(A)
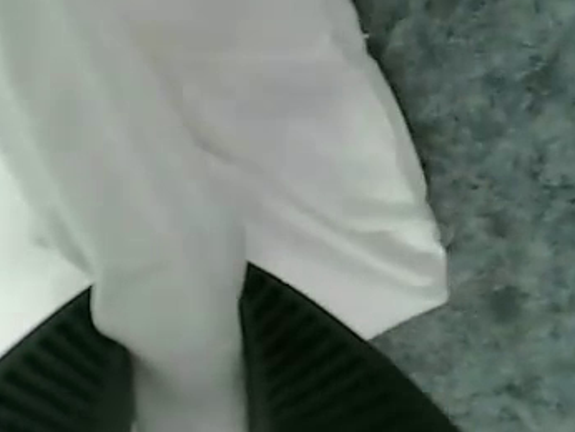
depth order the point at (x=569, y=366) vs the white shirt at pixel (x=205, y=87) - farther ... point at (x=569, y=366)
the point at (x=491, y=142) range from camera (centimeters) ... 16.2
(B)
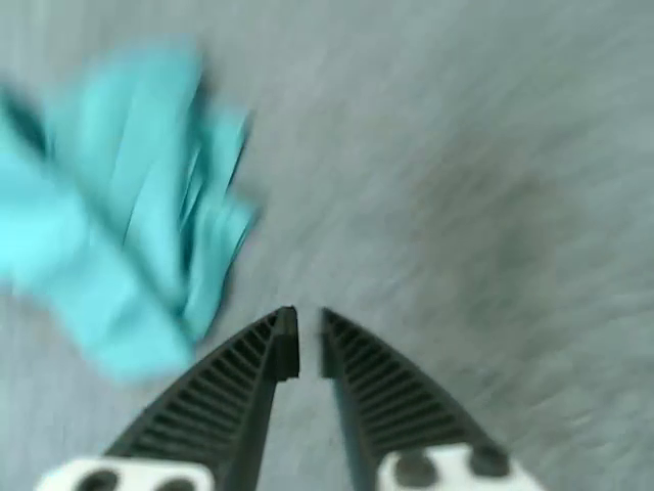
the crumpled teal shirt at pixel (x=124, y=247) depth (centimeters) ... 27.8
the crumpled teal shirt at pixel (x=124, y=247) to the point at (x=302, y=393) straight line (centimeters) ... 13.9
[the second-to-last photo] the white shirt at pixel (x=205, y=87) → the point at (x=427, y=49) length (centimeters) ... 4.6
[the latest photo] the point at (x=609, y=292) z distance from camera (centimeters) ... 28.6
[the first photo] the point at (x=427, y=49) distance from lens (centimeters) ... 15.1
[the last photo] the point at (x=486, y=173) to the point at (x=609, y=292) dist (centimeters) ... 10.5
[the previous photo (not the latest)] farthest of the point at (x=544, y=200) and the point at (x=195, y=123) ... point at (x=544, y=200)
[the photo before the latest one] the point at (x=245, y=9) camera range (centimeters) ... 14.1
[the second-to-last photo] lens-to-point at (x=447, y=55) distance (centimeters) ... 15.2
